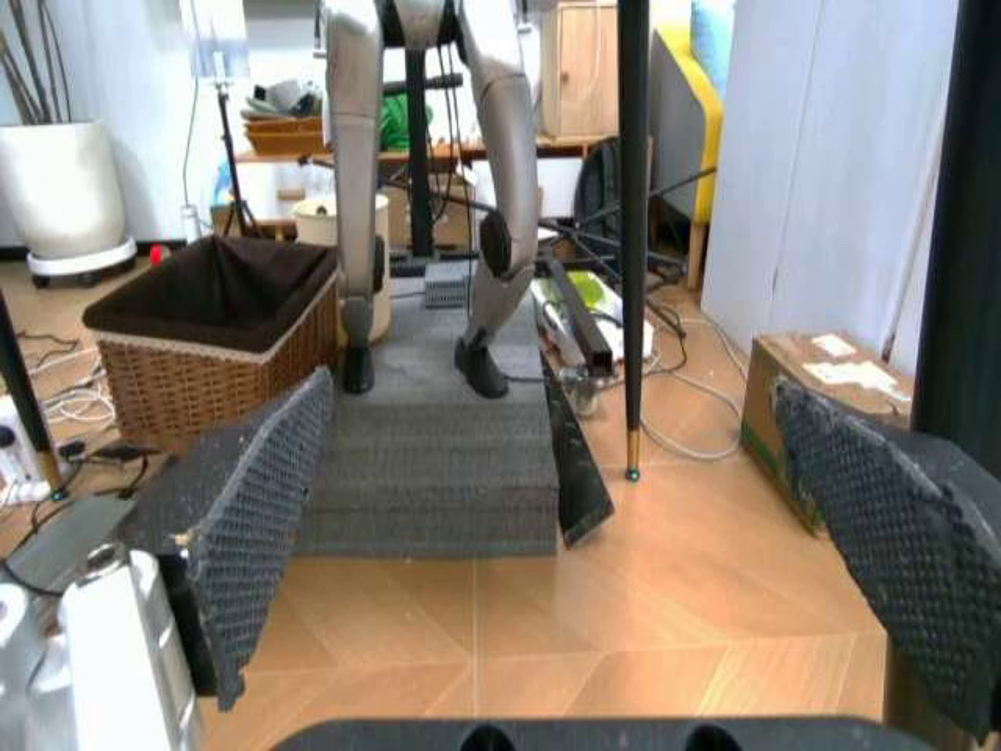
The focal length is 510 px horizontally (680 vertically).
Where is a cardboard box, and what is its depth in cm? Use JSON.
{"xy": [829, 363], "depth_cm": 102.6}
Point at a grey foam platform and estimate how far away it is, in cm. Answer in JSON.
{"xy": [440, 470], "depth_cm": 95.7}
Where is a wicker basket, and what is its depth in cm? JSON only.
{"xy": [175, 387], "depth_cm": 91.6}
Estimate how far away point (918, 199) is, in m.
0.952
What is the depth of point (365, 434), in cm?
105.5
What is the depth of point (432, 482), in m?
0.932
